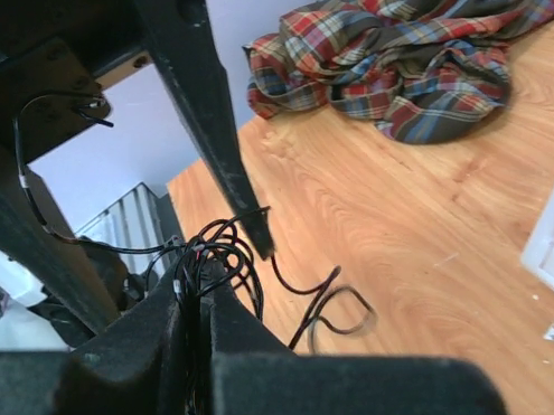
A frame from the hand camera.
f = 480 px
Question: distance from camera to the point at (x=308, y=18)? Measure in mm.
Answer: 593 mm.

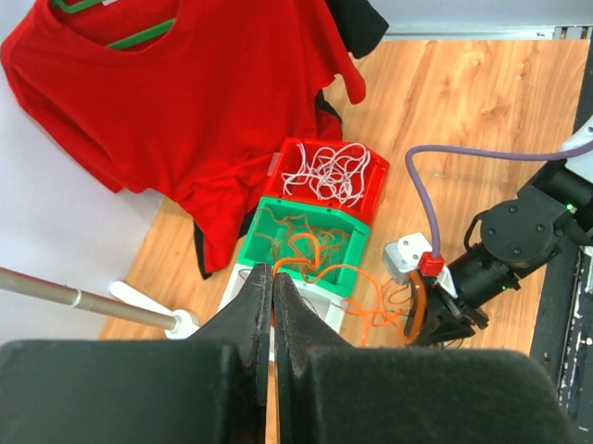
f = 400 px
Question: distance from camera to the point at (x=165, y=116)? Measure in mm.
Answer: 642 mm.

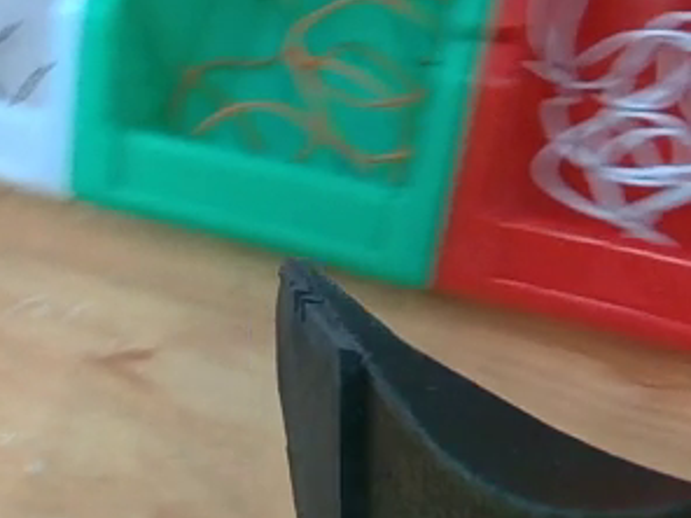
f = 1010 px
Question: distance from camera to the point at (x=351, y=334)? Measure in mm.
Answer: 115 mm.

